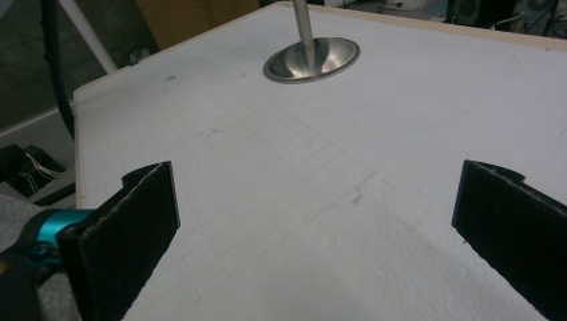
Prompt: depth from camera for pixel (261,209)
Give it in cm.
Response: 24.2

Prompt: What depth does the camera see pixel (421,286) at, in cm?
Response: 16.9

Prompt: Say how far pixel (261,209) is from pixel (498,189). Give it in cm.
Response: 18.7

Prompt: what is distance of pixel (368,226) to the camera
Give it in cm.
Response: 20.7

Prompt: From pixel (368,226), how far is pixel (38,121), in cm?
Response: 310.3

